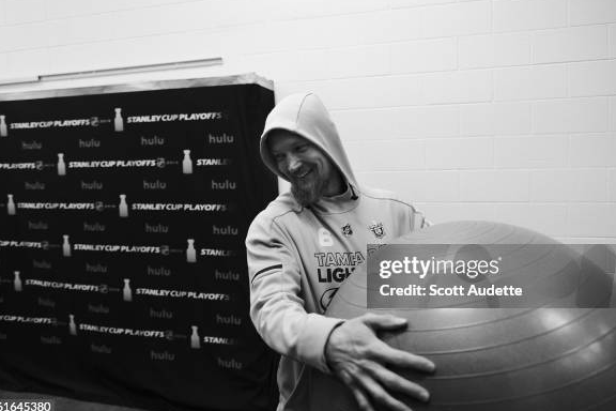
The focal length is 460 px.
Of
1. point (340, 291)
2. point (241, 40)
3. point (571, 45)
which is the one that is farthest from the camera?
point (241, 40)

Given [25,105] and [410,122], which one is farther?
[25,105]

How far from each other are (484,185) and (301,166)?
124 centimetres

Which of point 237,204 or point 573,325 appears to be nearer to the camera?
point 573,325

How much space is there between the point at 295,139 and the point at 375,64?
1177mm

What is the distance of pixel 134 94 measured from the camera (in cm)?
240

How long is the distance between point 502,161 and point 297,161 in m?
1.27

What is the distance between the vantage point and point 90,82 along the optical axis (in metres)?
2.60

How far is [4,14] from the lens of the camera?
107 inches

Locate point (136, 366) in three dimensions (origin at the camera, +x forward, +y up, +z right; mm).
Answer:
(2565, -895, -955)

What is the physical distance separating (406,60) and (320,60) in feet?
1.35

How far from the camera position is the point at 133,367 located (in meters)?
2.57

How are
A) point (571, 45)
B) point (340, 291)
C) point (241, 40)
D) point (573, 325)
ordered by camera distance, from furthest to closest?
point (241, 40) → point (571, 45) → point (340, 291) → point (573, 325)

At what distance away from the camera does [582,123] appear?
1962 mm

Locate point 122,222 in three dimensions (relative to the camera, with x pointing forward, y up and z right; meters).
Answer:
(2.50, -0.09, -1.01)

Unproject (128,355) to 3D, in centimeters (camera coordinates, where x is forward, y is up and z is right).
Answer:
(257, -84, -100)

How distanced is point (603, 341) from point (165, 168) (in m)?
2.09

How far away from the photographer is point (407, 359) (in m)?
0.75

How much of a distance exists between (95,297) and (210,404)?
881 mm

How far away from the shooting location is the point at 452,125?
2.09 metres

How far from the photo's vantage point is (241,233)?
2299 millimetres

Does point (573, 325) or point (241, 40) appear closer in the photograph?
point (573, 325)

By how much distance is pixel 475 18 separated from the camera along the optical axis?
202cm
